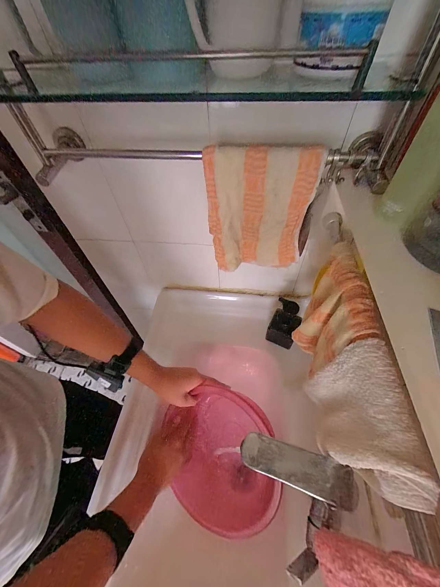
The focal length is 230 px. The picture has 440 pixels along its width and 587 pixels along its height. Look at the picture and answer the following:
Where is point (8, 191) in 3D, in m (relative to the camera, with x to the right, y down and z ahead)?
(-0.448, -0.216, 0.488)

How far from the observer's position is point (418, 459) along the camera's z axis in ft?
0.604

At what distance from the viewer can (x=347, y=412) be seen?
0.841 feet

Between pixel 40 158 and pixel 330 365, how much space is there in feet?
1.633

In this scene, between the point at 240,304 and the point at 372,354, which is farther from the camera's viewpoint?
the point at 240,304

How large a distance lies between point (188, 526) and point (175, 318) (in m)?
0.427

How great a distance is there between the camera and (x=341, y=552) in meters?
0.239

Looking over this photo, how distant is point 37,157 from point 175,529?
0.673 meters

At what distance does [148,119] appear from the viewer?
32.5 cm

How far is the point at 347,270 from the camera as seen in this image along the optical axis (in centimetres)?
31.1

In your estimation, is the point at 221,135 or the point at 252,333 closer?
the point at 221,135

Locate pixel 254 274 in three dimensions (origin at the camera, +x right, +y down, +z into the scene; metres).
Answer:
(0.087, -0.047, 0.586)

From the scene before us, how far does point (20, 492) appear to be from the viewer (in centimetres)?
36.4

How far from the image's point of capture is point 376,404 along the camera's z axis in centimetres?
21.7

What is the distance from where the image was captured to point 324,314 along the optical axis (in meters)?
0.345

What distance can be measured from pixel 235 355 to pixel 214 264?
239mm

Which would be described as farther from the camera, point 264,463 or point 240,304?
point 240,304

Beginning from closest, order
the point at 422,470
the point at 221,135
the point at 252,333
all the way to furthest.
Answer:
the point at 422,470 → the point at 221,135 → the point at 252,333

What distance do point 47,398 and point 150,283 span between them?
34.9cm

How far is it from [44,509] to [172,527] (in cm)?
22.7

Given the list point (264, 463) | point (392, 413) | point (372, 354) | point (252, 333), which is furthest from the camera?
point (252, 333)

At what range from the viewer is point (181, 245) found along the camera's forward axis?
1.758 feet

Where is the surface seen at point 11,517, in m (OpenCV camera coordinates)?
(-0.310, 0.333, 0.343)
